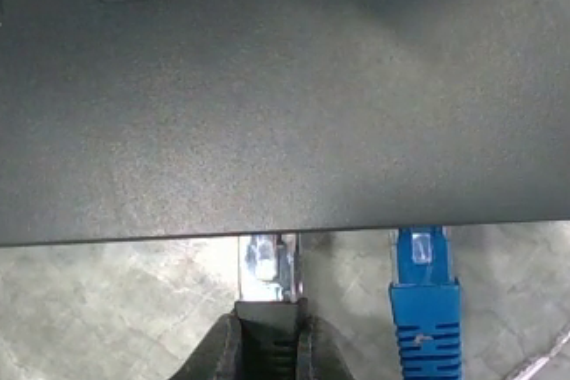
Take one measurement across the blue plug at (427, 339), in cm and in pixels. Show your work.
True size ~ 1.2 cm
Opposite edges: (397, 340), (460, 338)
Size in the image = sqrt((460 - 397)**2 + (340 - 338)**2) = 63 px
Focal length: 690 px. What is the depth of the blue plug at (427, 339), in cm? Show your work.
Depth = focal length * true size / size in the image = 690 * 1.2 / 63 = 13.1 cm
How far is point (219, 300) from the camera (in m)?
0.155
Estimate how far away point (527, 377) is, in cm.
14.5
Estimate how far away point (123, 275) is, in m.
0.159
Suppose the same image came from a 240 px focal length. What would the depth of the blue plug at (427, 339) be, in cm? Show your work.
Depth = focal length * true size / size in the image = 240 * 1.2 / 63 = 4.6 cm
